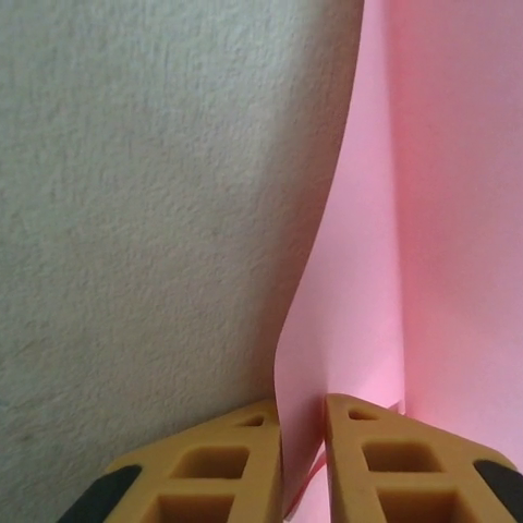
**Across and up/down, how far is the pink sheet seen at [513, 106] from where the TCP is pointing in millimeters? No need to be exact.**
43 right, 62 up

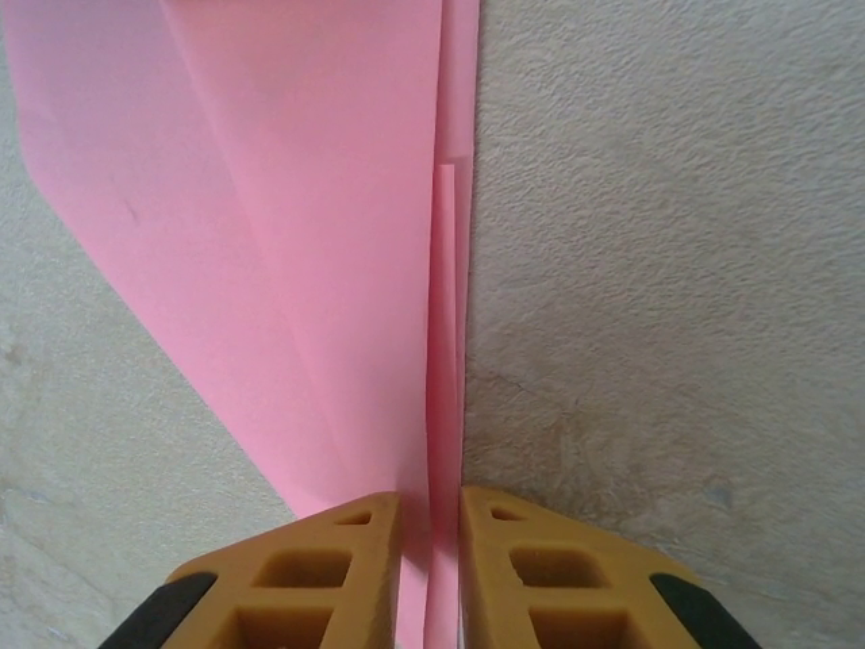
**Across and up/down, how far is the paper seen at [257, 161] from where the TCP is pointing in millimeters? No need to be exact.**
30 left, 56 up

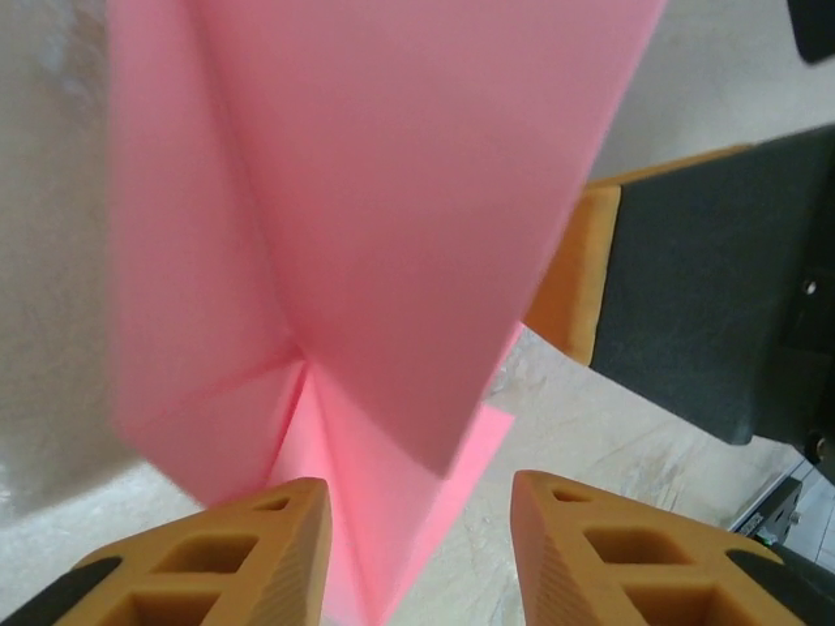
**Across and up/down, how far is the creased pink-red paper plane from where the TCP is pointing in millimeters? No need to be exact.**
32 left, 34 up

